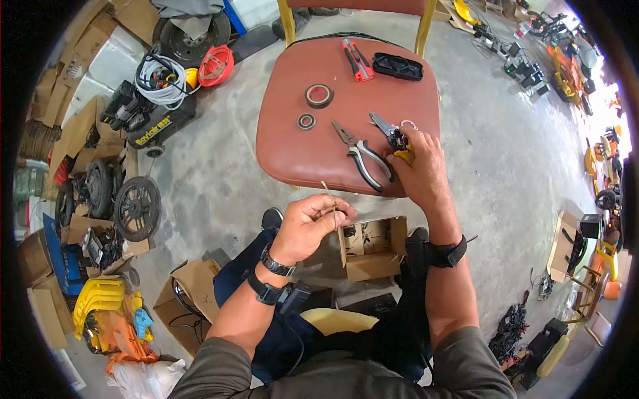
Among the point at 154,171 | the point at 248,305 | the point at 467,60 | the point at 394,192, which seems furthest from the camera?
the point at 154,171

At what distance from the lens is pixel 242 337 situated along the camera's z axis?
0.893ft

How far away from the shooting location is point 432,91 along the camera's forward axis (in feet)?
1.168

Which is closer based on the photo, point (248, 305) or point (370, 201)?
point (248, 305)

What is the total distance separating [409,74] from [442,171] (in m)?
0.240

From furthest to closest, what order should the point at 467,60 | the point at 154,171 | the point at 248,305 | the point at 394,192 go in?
the point at 154,171 → the point at 467,60 → the point at 394,192 → the point at 248,305

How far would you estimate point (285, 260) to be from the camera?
0.286 meters

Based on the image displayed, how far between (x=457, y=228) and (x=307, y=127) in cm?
31.7

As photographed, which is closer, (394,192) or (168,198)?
(394,192)

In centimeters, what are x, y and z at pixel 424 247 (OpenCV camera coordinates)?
(16.6, 7.4, 30.5)

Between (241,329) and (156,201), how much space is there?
3.533 ft

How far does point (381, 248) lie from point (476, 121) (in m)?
0.800

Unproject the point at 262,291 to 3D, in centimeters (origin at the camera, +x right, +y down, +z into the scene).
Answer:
(-9.7, 13.9, 28.9)

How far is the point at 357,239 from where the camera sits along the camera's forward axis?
31.36 inches

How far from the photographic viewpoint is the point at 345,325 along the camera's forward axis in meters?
0.523

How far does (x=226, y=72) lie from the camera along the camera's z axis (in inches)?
32.47

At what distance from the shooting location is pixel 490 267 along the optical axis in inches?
28.87

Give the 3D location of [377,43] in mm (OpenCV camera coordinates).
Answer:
(144, -431, 414)

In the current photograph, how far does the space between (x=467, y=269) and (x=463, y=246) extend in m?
0.042

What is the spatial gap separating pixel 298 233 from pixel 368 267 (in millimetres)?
473

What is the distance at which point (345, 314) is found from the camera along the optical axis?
560 millimetres

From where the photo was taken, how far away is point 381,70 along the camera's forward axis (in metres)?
0.355
